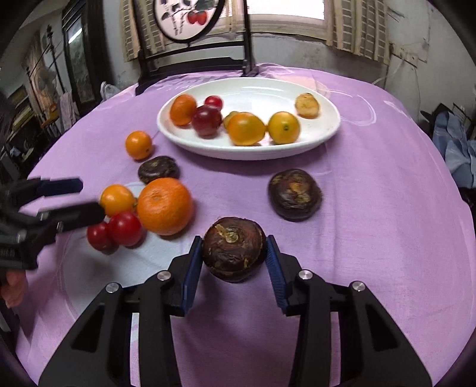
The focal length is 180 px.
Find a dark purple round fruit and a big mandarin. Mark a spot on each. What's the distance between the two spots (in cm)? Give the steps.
Dark purple round fruit: at (233, 250), depth ≈ 10.2 cm
Big mandarin: at (164, 207), depth ≈ 12.1 cm
Difference in the image plane ≈ 5.4 cm
Depth difference = 12.1 − 10.2 = 1.9 cm
Distance = √(difference in the image plane² + depth difference²) = √(5.4² + 1.9²) = 5.7 cm
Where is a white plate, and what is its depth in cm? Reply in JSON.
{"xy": [261, 97], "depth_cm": 29.2}
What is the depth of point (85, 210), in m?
0.092
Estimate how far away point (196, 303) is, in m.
0.106
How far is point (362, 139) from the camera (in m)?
0.199
